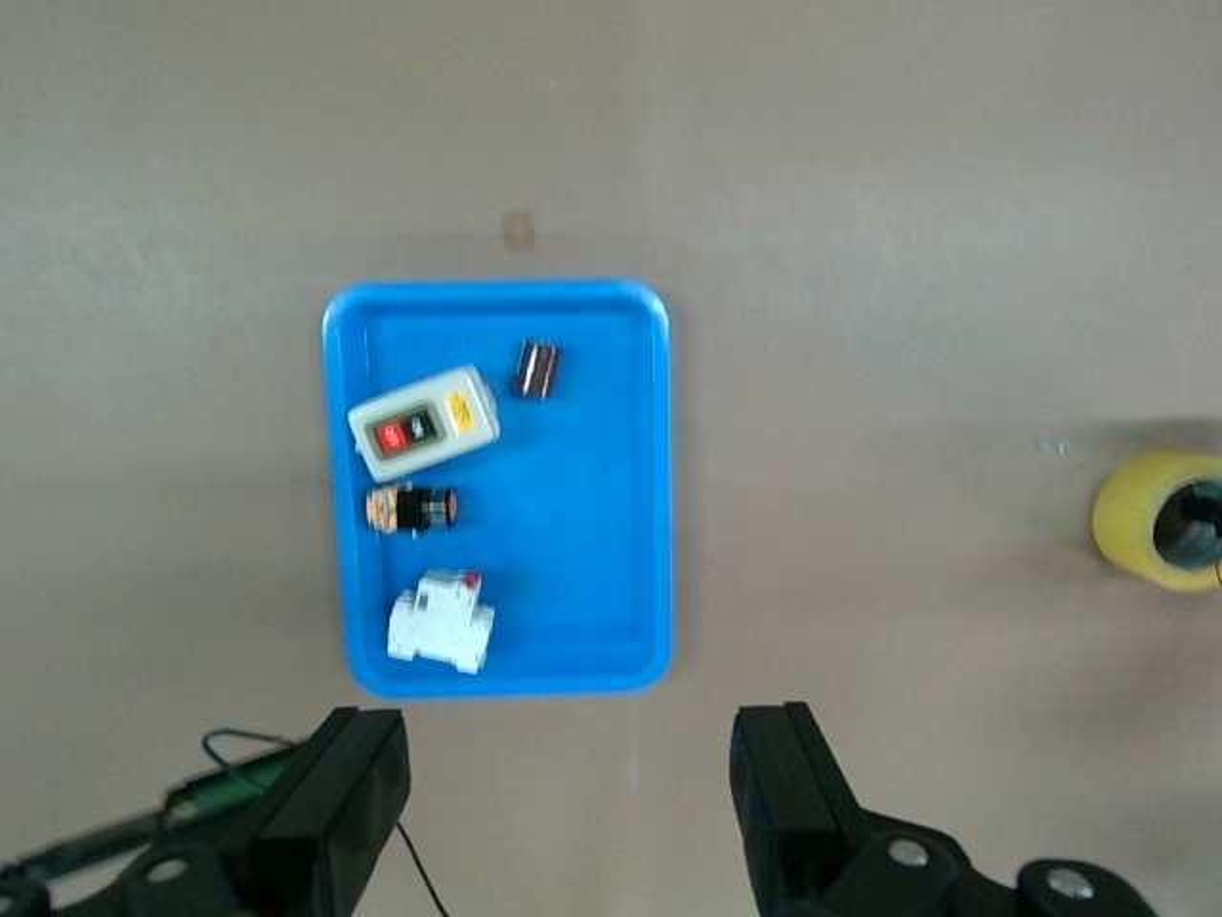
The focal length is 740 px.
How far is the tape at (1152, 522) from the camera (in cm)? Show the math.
Physical size ~ 11.0 cm
Edge pixels: (1156, 451), (1156, 583)
Size in pixels = 583 - 451 = 132 px
Distance = focal length * physical size / size in pixels = 740 * 11.0 / 132 = 61.7 cm
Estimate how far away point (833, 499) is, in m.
0.622
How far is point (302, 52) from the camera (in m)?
0.547
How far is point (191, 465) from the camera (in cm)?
59.5
